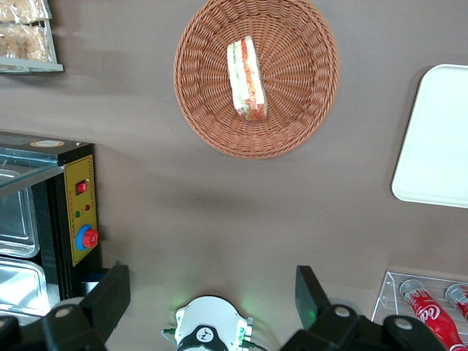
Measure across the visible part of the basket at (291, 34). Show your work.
Actual span: about 29.3 cm
Edge pixels: (174, 79), (338, 79)
Span in pixels = 338 - 174 = 164 px
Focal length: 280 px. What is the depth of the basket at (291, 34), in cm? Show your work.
Depth = focal length * actual span / span in pixels = 280 * 29.3 / 164 = 50.0 cm
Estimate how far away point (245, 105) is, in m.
0.468
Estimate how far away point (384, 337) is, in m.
0.096
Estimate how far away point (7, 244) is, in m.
0.610
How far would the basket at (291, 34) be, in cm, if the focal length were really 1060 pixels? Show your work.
Depth = focal length * actual span / span in pixels = 1060 * 29.3 / 164 = 189.4 cm
